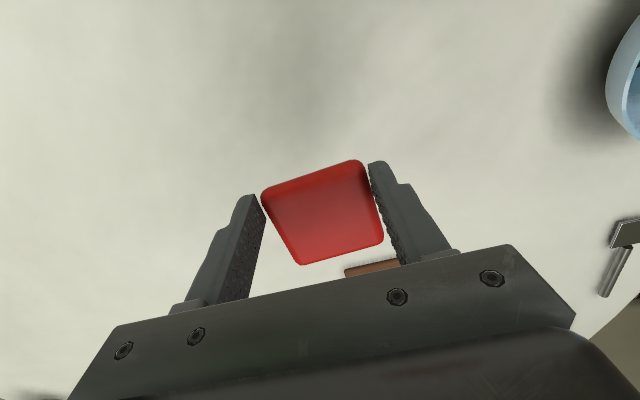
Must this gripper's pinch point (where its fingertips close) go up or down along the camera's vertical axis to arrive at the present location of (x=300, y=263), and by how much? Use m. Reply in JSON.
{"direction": "down", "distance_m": 0.048}

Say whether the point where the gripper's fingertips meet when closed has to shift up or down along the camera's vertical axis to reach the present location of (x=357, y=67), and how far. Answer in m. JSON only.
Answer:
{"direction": "up", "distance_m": 0.110}

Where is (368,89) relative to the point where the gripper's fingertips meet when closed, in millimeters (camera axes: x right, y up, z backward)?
(47, 95, -81)

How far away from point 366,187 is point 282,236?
0.061 metres

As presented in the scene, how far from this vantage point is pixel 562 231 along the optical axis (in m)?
0.337

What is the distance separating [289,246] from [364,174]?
6.8 cm

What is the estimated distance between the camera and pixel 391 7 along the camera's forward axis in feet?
0.668

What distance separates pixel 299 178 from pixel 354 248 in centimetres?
6.0

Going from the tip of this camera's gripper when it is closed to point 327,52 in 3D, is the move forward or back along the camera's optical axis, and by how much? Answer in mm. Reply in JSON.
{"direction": "forward", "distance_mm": 64}

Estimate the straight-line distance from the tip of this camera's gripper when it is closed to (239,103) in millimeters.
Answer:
137

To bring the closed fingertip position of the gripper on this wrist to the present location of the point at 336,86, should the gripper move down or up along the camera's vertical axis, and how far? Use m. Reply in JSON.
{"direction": "up", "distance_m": 0.097}

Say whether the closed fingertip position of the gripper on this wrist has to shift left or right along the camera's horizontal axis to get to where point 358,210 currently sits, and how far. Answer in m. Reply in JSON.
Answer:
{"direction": "right", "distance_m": 0.026}

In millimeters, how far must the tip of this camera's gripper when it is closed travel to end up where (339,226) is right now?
27

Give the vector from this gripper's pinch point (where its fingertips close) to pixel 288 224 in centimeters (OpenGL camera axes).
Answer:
(-1.6, -1.9, -0.6)

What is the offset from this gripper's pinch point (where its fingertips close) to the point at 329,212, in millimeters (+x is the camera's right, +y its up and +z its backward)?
(9, -12, -2)

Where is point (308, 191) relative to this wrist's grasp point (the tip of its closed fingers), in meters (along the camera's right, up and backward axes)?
(-0.003, 0.000, 0.006)

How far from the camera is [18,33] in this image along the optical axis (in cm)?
20.4

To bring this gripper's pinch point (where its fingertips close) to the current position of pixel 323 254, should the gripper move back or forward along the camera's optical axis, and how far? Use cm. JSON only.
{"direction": "forward", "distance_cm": 2.0}

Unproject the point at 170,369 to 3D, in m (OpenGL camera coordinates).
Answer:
(-0.034, -0.039, -0.060)

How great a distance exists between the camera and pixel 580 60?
9.01 inches
